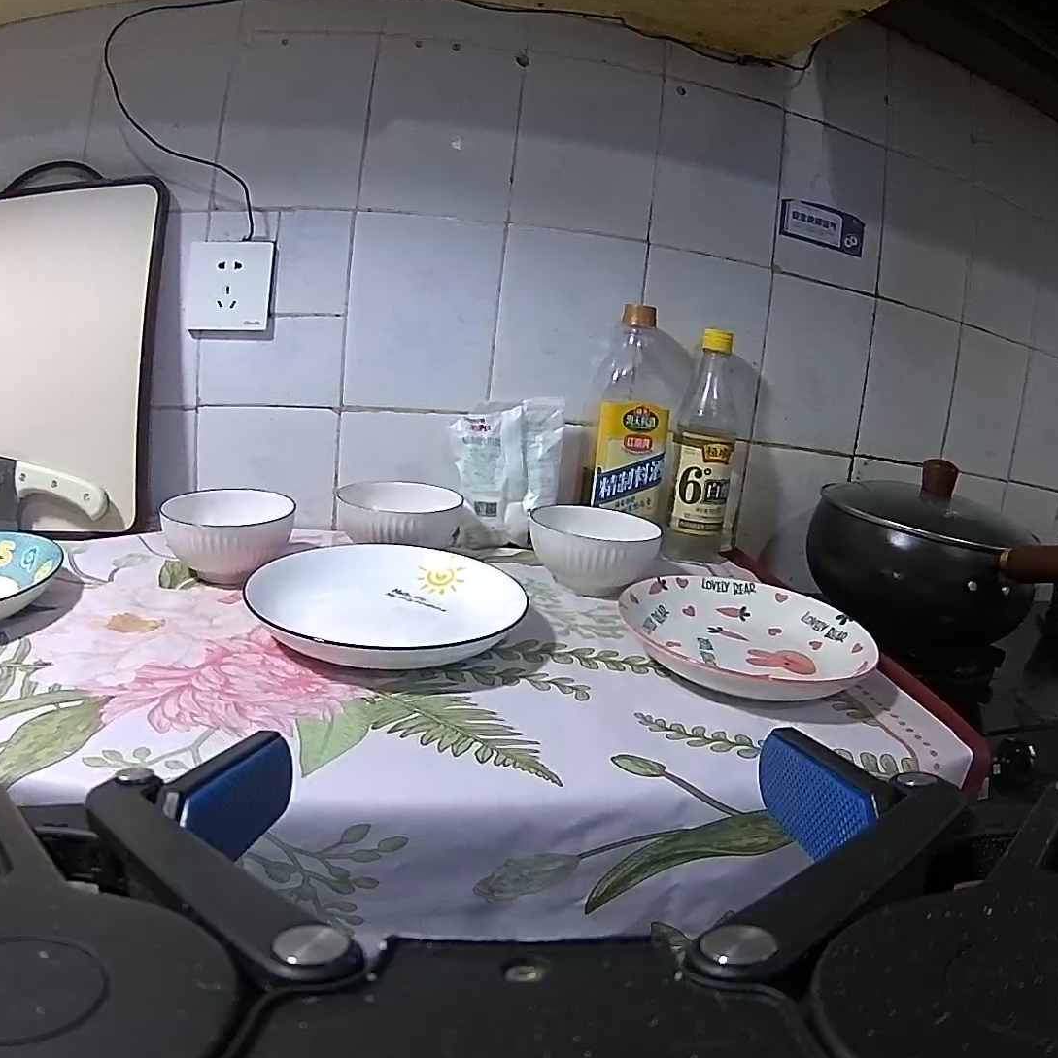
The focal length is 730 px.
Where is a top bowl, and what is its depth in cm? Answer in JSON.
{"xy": [391, 517], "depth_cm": 60.8}
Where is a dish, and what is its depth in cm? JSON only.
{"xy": [342, 604], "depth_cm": 54.1}
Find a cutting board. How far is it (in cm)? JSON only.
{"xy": [46, 297], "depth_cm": 57.3}
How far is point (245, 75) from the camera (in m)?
0.56
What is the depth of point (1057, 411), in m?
0.86
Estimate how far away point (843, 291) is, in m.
0.75
